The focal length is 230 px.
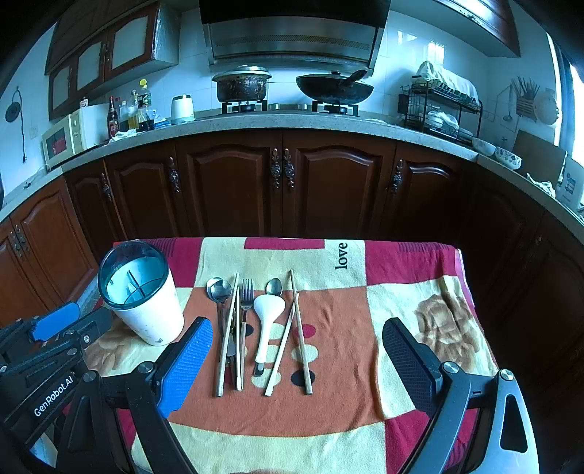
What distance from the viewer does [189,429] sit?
20.7 cm

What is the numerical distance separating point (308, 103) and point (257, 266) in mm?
1053

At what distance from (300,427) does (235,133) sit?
0.79 metres

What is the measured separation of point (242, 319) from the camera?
1.183ft

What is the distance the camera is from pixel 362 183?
2.495 ft

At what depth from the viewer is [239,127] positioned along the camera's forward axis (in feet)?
2.04

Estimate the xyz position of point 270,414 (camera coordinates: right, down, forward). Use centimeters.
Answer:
(-3.1, 20.1, 24.1)

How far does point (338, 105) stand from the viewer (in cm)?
78.8

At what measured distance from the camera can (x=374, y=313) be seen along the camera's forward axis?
1.241 ft

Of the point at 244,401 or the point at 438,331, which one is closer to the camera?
the point at 244,401

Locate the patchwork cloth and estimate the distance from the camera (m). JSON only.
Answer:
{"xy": [329, 419], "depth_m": 0.234}

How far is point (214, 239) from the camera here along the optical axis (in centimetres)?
45.0

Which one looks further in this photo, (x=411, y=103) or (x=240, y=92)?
(x=411, y=103)

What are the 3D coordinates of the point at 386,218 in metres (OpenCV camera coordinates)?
(0.372, -0.162, 0.849)

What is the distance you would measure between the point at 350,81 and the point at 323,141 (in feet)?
0.85

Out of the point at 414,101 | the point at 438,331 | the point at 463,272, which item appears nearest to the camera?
the point at 438,331

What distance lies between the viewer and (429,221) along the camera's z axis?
2.765ft

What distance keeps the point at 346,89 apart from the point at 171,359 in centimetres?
94.0
